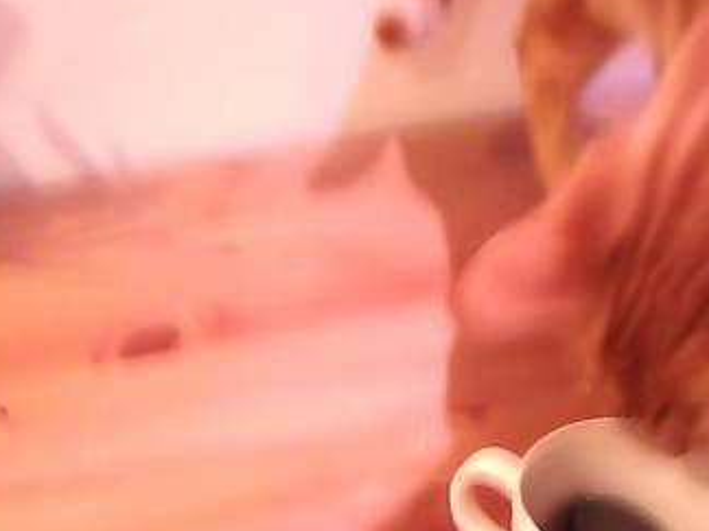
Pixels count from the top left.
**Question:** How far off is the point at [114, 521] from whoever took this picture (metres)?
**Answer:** 0.452 m.

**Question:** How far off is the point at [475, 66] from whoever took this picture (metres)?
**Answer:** 0.787 m.

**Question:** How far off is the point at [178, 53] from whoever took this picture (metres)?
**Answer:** 0.713 m.

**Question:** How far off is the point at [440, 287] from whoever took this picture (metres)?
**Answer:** 0.612 m.

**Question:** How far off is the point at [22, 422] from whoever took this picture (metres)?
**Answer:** 0.512 m.

